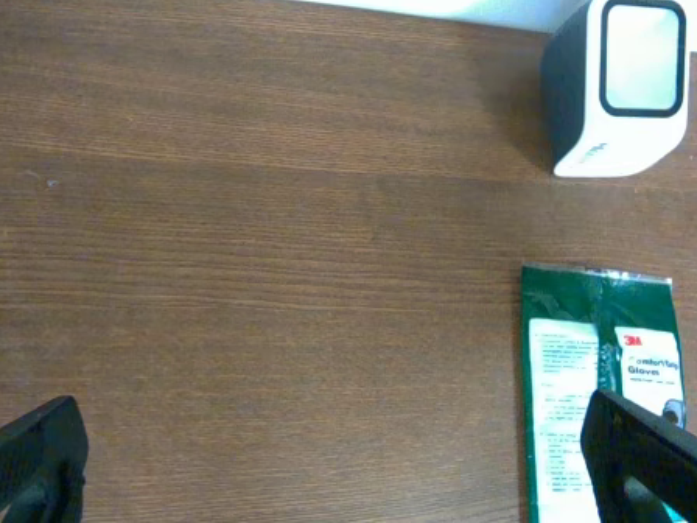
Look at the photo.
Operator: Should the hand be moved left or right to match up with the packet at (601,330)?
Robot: Right.
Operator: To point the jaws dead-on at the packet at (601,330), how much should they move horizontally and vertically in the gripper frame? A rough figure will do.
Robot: 8in right / 6in down.
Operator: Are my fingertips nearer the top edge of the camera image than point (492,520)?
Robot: Yes.
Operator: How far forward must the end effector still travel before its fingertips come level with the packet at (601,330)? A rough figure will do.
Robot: 10in.
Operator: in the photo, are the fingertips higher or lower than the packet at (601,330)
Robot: Lower.
